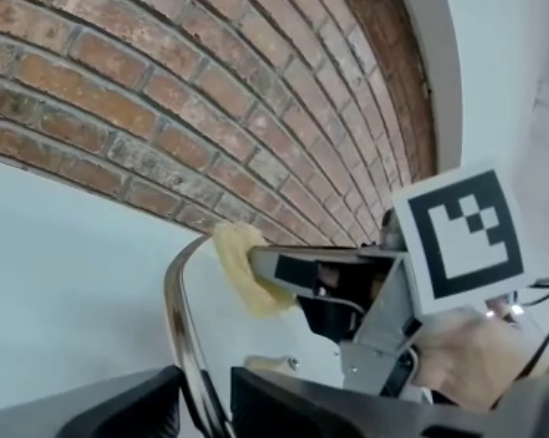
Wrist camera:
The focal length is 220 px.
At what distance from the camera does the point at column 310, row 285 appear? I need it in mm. 154 mm.
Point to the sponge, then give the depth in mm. column 241, row 270, 191 mm
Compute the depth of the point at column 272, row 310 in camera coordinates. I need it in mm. 193 mm.
